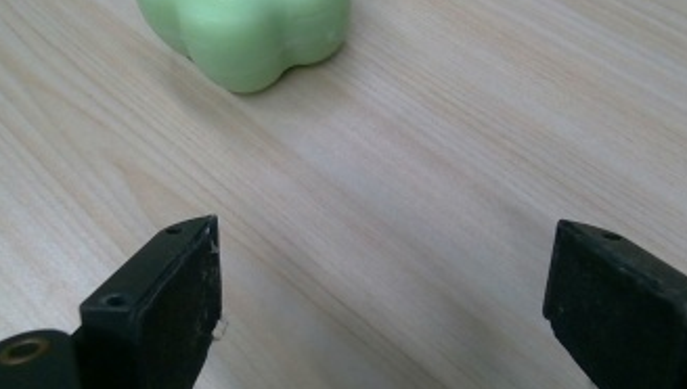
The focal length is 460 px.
### Work out how far the surface at (x=526, y=99) is from the surface at (x=422, y=243).
about 60 mm

### Estimate the real-world distance between the surface at (x=40, y=7) and the surface at (x=51, y=243).
about 95 mm

### Has the surface at (x=654, y=78) got more than 300 mm of space between it and the camera? Write 1 for yes and 0 for no.
0

### For this image, determine the depth of the surface at (x=526, y=99).
about 150 mm

### What depth does the camera see the surface at (x=574, y=116) at?
about 147 mm

